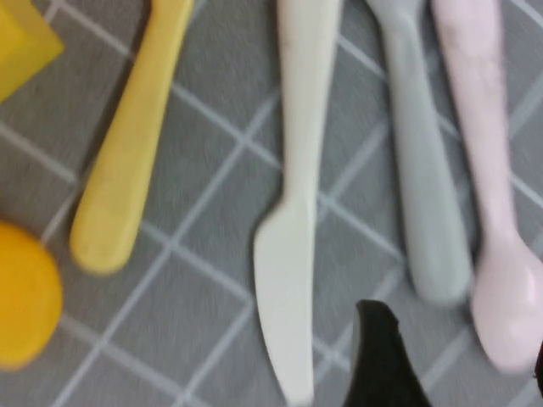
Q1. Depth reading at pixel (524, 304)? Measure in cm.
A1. 20.1 cm

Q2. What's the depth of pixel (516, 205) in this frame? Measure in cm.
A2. 20.4 cm

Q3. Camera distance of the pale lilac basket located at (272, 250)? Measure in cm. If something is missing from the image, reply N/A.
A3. N/A

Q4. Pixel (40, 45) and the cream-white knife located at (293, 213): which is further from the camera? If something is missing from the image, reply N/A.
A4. the cream-white knife located at (293, 213)

